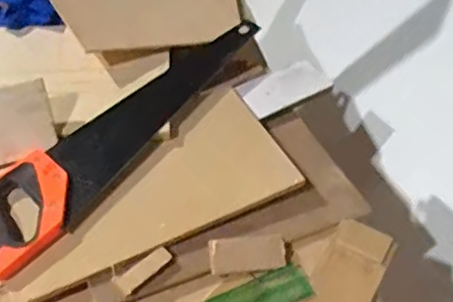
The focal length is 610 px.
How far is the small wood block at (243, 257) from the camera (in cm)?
75.0
